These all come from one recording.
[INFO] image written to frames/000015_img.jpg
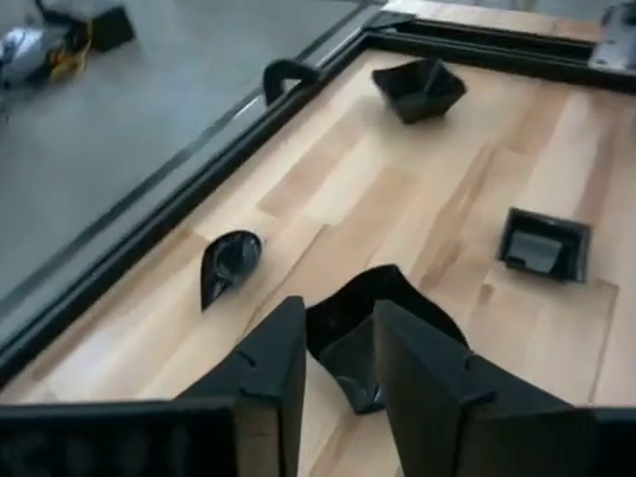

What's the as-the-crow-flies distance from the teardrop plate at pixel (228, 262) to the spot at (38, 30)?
About 314.7 cm
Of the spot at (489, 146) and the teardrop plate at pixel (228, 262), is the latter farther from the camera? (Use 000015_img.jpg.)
No
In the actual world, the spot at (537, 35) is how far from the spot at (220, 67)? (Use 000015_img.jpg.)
About 223.4 cm
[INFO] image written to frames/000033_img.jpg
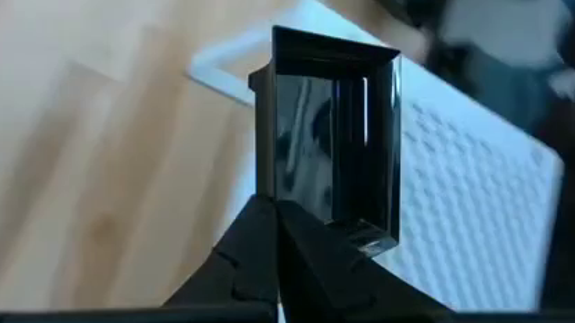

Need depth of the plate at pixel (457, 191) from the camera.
About 26.7 cm
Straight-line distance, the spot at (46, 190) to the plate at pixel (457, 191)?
About 25.3 cm
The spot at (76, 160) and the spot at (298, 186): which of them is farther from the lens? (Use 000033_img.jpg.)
The spot at (76, 160)
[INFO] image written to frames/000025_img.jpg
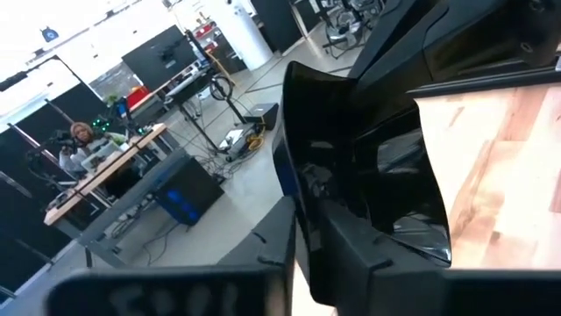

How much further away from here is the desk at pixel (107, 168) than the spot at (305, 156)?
About 245.6 cm
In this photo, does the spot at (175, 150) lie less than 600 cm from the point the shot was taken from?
Yes
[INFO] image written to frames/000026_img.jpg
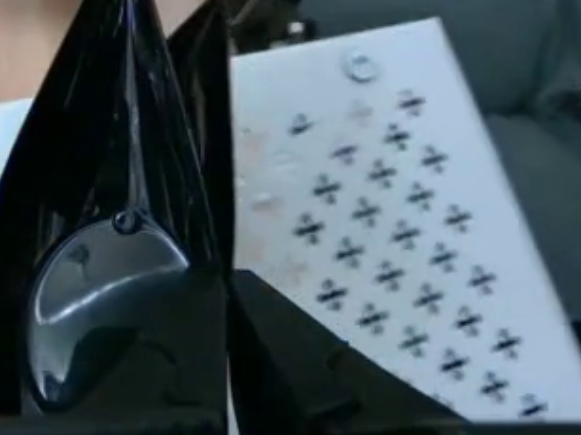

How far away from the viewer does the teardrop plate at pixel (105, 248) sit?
About 11.2 cm
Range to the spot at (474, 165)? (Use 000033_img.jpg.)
About 27.5 cm
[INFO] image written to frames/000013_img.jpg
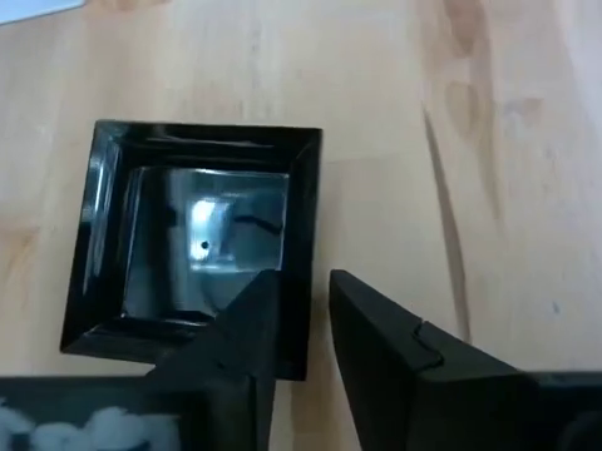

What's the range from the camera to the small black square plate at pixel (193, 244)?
About 11.3 cm
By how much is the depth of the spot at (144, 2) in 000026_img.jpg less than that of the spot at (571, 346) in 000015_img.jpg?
19.3 cm
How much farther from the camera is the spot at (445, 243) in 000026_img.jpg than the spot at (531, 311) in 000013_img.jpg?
5.6 cm
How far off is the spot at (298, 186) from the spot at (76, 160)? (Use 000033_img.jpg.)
About 20.6 cm
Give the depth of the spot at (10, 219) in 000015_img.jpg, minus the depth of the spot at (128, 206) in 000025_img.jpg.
-91.6 cm
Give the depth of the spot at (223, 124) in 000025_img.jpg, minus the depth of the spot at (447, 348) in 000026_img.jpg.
393.2 cm
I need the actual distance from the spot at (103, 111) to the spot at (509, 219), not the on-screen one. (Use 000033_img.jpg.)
About 27.3 cm
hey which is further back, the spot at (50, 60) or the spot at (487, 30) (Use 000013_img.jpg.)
The spot at (50, 60)
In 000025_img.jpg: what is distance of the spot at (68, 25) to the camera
About 428.0 cm
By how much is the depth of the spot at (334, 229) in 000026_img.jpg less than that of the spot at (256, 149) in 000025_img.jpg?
312.6 cm
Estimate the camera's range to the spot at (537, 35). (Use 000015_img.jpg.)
About 56.5 cm
